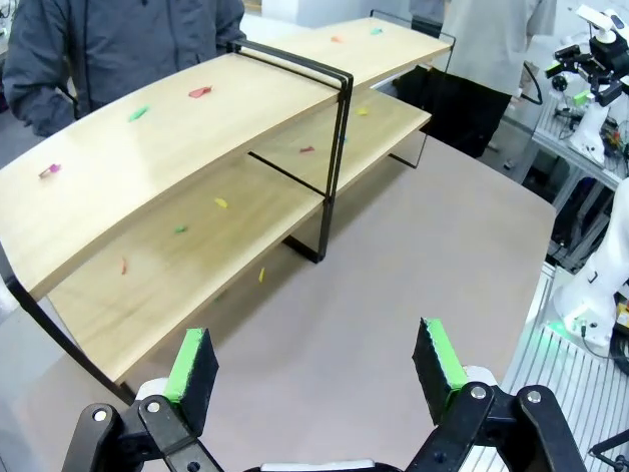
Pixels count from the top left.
estimated depth of the shelves at (165,146): 32 centimetres
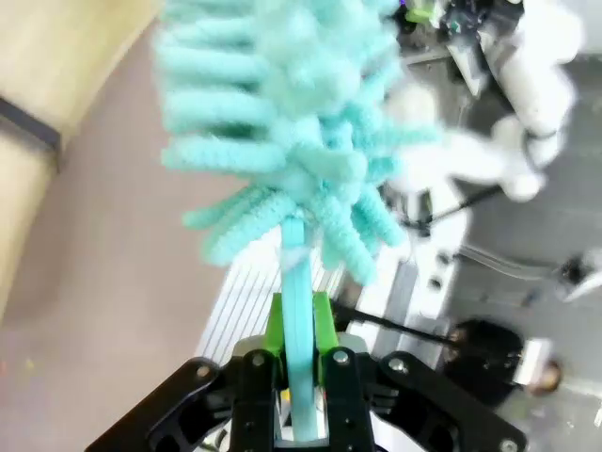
estimated depth of the spot at pixel (557,42): 37 centimetres
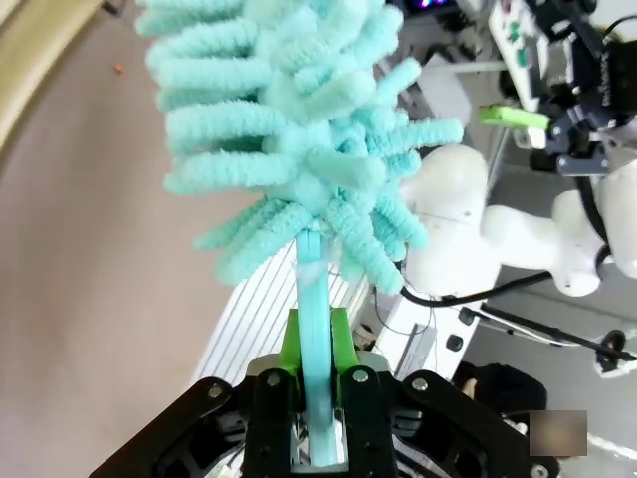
estimated depth of the duster handle at (314,330): 11 centimetres
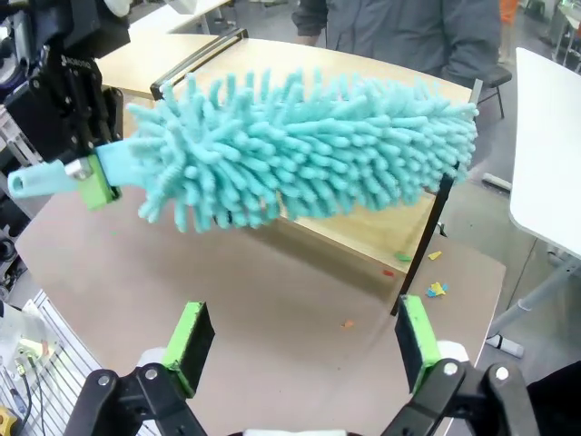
estimated depth of the duster at (309,150): 19 centimetres
